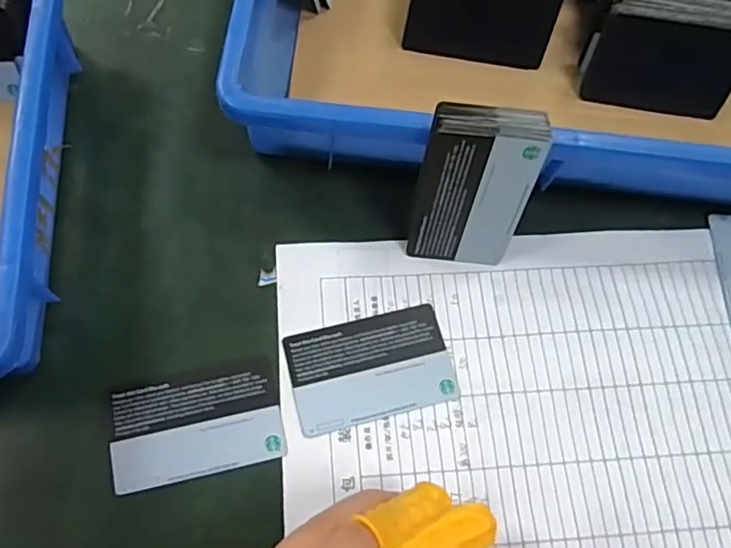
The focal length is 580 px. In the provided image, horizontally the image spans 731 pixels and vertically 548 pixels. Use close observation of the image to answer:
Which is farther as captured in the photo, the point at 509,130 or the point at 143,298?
the point at 143,298

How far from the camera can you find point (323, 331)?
0.310 m

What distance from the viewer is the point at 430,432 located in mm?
299

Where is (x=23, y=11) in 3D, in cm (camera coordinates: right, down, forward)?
(-17.9, -13.7, 29.0)

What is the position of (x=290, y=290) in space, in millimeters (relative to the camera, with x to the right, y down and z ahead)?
(-42, 9, 316)

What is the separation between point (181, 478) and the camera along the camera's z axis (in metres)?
0.277

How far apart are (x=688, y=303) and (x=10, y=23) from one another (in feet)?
1.314

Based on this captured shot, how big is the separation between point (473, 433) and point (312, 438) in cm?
8.2

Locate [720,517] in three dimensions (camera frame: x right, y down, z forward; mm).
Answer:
(176, 121, 300)

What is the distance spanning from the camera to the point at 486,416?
304mm

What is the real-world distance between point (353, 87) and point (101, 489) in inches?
10.45

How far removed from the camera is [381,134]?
0.296 meters

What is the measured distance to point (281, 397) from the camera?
0.295m

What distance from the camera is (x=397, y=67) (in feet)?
1.217

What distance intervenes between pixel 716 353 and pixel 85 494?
1.109 feet

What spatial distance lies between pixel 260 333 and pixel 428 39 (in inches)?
8.51

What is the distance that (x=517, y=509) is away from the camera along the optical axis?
0.953 feet

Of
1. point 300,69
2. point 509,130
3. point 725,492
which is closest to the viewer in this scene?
point 509,130

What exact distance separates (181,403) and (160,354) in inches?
1.11

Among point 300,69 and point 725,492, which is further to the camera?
point 300,69

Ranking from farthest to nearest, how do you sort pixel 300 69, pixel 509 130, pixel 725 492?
1. pixel 300 69
2. pixel 725 492
3. pixel 509 130

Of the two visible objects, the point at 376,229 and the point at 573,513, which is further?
the point at 376,229

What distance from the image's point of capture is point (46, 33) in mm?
288
